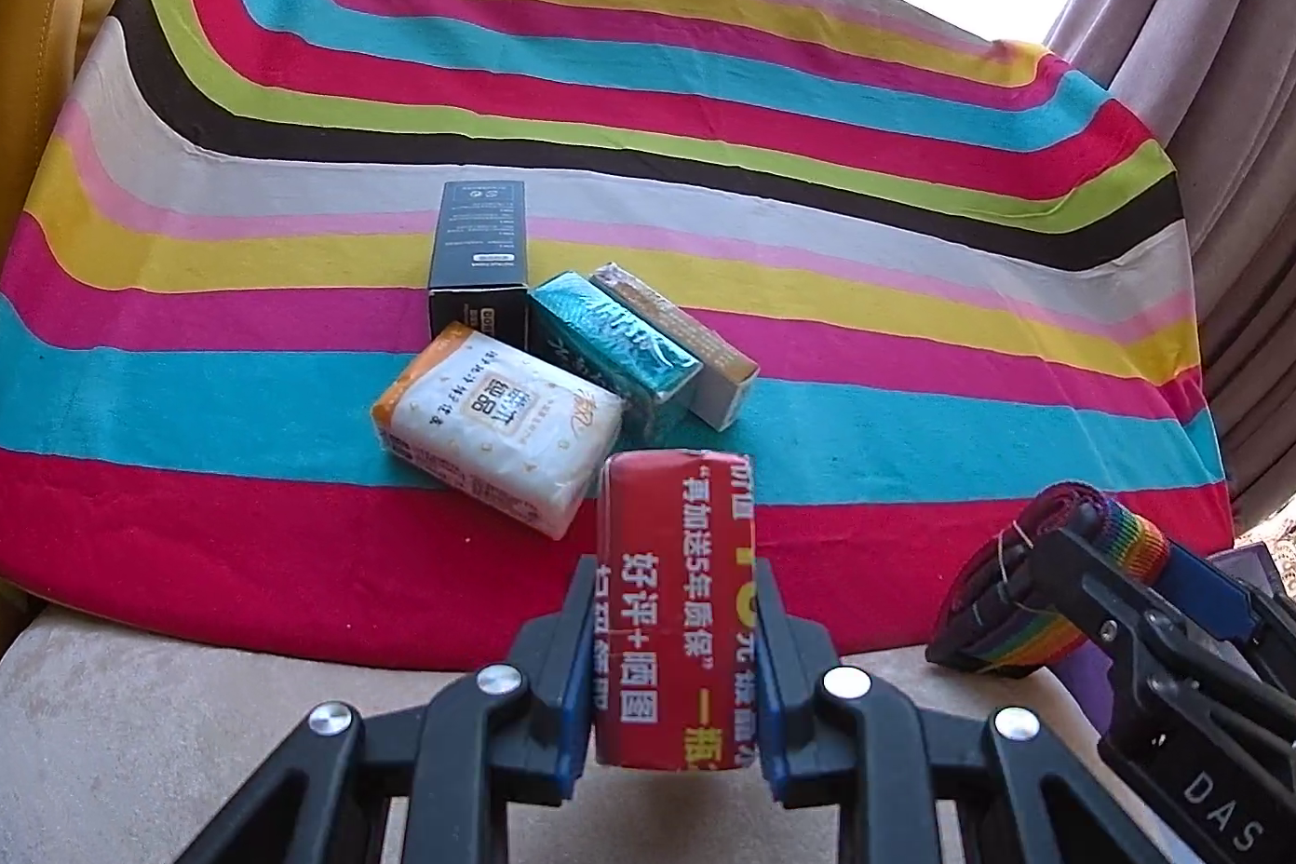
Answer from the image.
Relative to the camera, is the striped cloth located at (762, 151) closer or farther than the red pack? farther
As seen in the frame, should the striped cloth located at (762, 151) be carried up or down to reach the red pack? down
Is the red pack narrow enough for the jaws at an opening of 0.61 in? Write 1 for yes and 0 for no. 0
